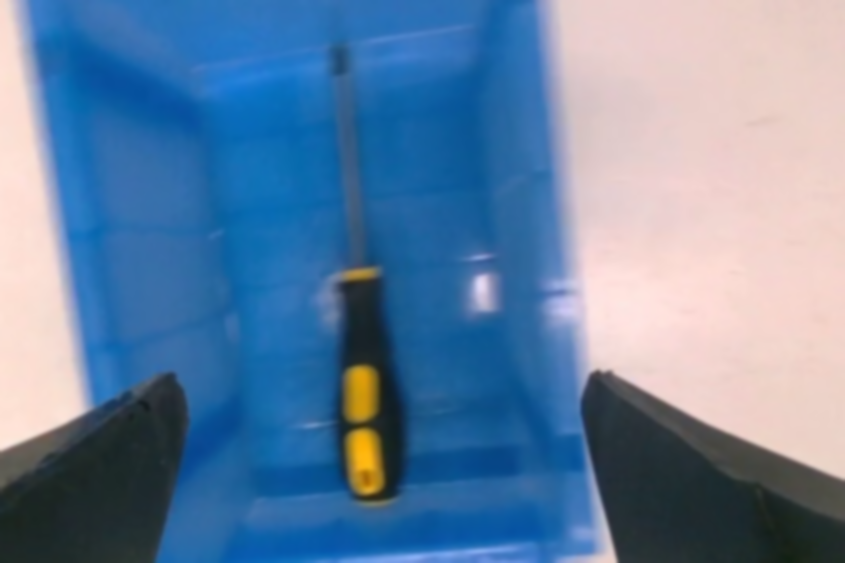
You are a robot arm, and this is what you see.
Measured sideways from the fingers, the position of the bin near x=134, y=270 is 8.9 cm left.
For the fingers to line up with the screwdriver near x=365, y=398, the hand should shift 1.0 cm left.
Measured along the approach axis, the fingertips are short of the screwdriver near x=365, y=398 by 7.4 cm.
